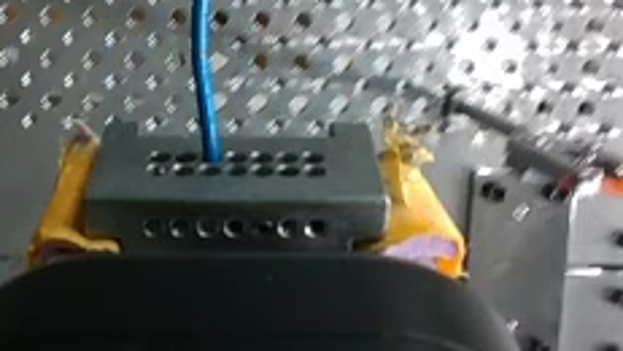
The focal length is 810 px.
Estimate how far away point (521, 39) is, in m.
0.39
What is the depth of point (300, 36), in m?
0.39
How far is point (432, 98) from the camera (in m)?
0.39
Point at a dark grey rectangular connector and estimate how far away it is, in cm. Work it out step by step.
Pixel: (292, 193)
Edge pixels: (87, 187), (381, 187)
Size in the image = 381 - 87 = 294 px
Actual size ~ 4.4 cm
Depth = focal length * actual size / size in the image = 810 * 4.4 / 294 = 12.1 cm
